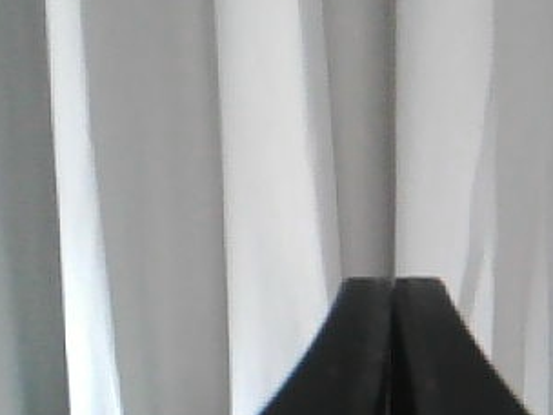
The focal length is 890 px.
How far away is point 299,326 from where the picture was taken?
2.460 ft

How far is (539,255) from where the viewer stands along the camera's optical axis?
27.33 inches

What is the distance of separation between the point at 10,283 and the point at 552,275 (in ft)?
1.50

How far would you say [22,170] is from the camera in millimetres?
792

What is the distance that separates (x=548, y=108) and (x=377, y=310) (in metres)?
0.59

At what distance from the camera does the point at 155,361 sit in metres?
0.81

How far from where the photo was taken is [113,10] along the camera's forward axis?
68.9 cm

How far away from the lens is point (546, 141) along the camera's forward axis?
65.9 centimetres

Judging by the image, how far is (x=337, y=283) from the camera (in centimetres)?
72.4

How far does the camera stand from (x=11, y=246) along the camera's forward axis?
31.68 inches

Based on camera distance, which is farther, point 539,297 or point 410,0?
point 539,297

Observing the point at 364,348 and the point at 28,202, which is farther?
the point at 28,202

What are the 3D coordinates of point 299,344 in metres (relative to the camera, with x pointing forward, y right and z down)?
(0.756, 0.020, 0.113)

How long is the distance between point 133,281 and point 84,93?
0.540 feet

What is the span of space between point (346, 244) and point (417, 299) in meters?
0.62

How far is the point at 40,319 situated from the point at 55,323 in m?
0.01

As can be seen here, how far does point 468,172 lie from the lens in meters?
0.67

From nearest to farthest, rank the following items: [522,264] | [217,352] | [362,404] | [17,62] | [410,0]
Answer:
[362,404] < [410,0] < [522,264] < [17,62] < [217,352]

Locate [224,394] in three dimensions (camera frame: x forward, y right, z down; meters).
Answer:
(0.836, -0.044, 0.166)

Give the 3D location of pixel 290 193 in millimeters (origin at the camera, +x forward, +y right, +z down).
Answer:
(707, 11, -11)

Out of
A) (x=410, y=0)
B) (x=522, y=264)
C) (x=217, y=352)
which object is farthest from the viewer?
(x=217, y=352)

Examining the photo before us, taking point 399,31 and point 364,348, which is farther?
point 399,31

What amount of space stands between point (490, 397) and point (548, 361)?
682 mm
